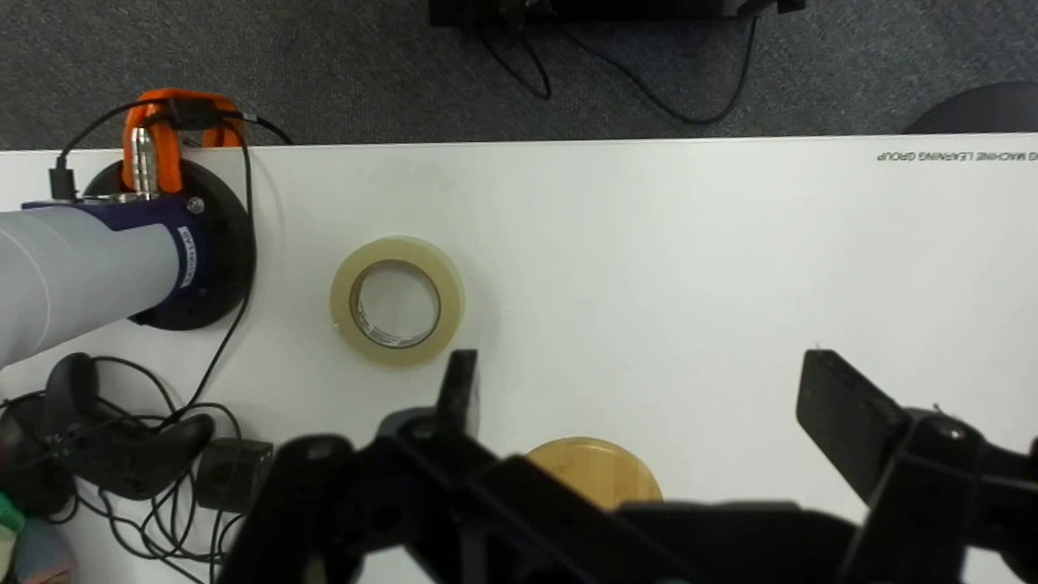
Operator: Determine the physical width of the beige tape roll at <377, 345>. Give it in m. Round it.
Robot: 0.12
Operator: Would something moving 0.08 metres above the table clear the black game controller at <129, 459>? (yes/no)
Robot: Yes
